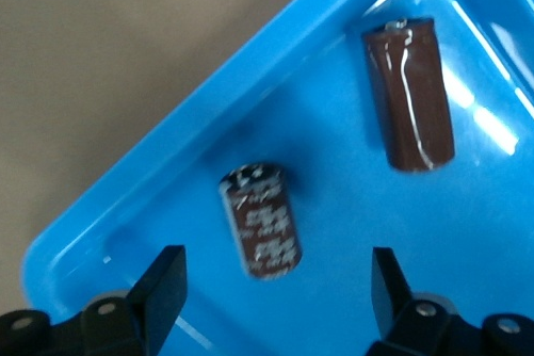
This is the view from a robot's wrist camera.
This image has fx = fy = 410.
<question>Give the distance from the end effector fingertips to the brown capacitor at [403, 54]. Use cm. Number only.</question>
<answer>10.0</answer>
